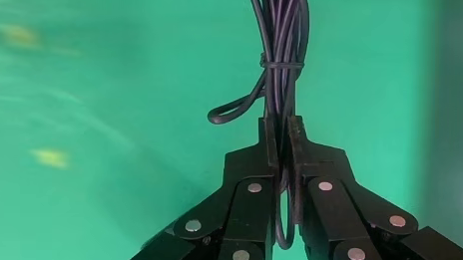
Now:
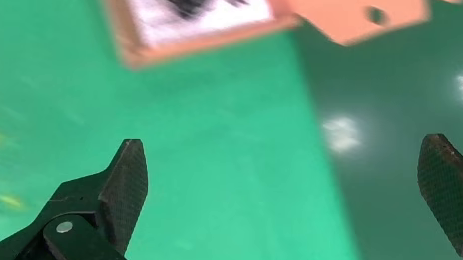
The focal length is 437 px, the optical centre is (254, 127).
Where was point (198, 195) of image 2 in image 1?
hidden
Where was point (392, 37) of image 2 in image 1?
out of view
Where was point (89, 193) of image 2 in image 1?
on the gripper
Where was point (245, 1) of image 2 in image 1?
out of view
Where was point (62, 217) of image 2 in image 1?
on the gripper
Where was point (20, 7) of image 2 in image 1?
out of view
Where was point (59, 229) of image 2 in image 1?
on the gripper
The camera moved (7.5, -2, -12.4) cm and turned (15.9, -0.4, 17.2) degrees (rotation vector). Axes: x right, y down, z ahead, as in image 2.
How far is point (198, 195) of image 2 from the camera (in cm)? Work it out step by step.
Match in image 1: hidden, so can't triangulate
Depth by eye ≈ 43.6 cm
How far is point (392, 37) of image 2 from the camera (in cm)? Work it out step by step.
Match in image 1: out of view, so can't triangulate
Depth by eye ≈ 56.0 cm
